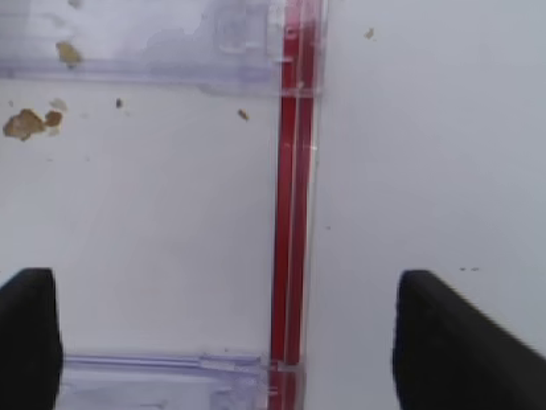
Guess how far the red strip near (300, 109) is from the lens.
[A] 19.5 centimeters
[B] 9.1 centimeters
[A]
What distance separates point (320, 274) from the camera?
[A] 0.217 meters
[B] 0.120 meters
[A]
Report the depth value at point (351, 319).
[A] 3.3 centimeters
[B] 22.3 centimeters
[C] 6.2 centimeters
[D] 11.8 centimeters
[B]
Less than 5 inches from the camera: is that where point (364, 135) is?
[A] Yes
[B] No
[B]
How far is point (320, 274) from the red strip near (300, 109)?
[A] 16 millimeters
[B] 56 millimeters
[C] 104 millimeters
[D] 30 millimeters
[B]
